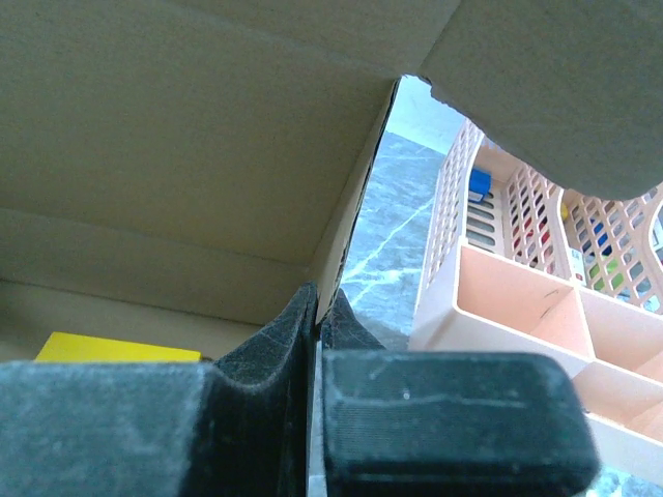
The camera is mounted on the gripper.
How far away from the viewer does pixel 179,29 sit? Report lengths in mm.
approximately 127 millimeters

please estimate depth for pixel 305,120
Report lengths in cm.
approximately 14.3 centimeters

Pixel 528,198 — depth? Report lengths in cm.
approximately 41.5 centimeters

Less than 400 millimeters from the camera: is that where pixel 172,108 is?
yes

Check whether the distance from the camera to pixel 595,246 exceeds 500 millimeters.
no

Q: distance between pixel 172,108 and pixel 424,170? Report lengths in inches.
approximately 16.1 inches

